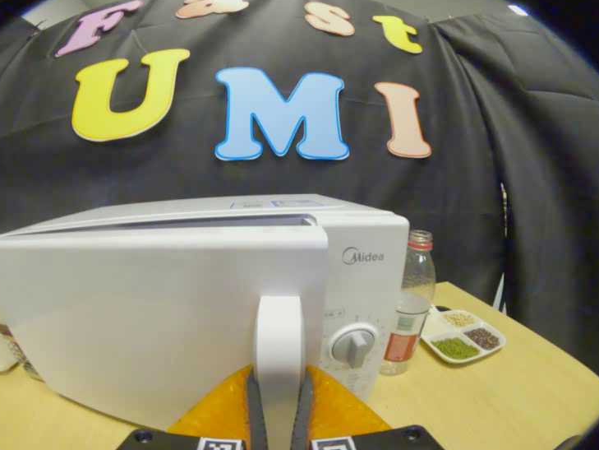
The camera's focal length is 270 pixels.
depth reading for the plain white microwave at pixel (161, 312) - 0.135 m
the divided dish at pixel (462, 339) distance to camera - 0.375 m
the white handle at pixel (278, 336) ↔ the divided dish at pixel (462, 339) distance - 0.444 m
